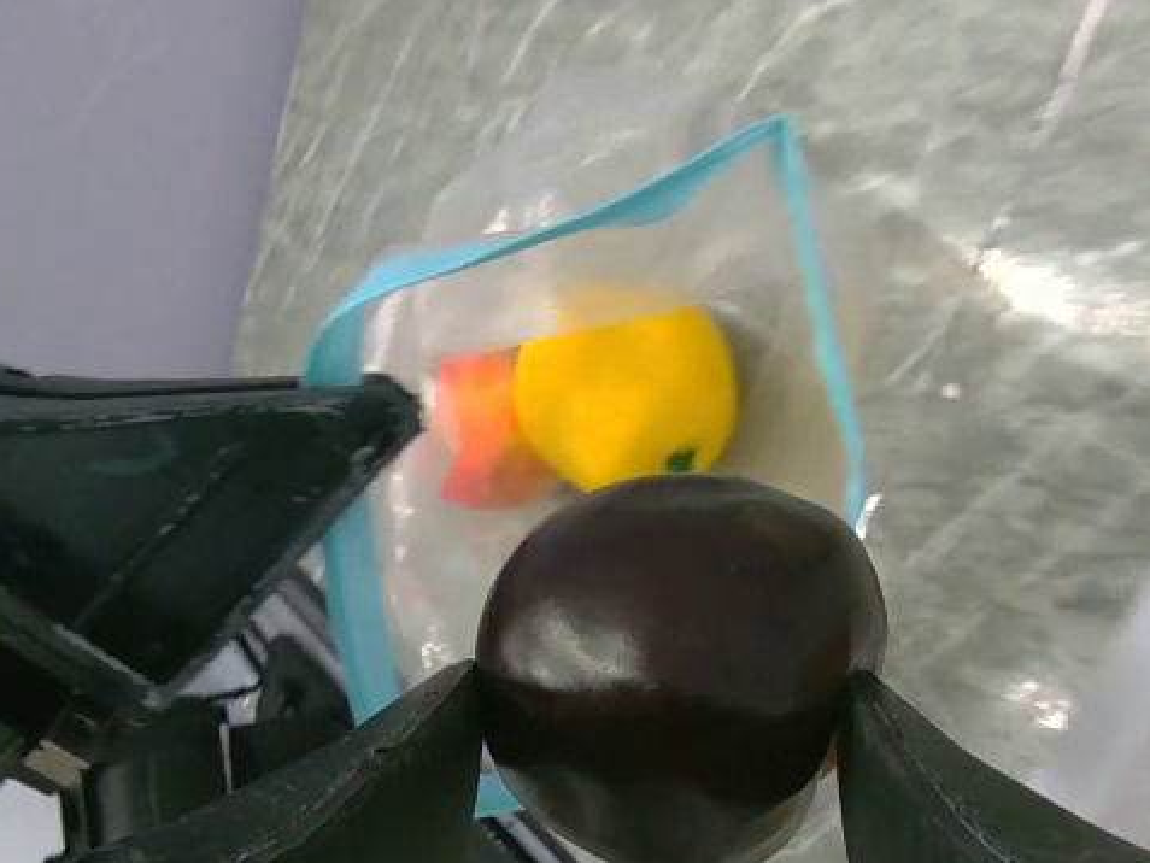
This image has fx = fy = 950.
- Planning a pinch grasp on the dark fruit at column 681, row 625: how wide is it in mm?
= 55
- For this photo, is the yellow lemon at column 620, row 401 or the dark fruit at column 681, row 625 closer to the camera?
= dark fruit
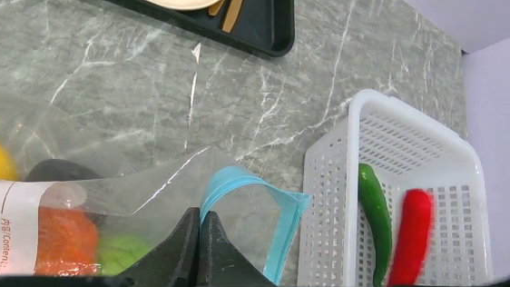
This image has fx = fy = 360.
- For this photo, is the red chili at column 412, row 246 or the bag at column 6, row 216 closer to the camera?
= bag
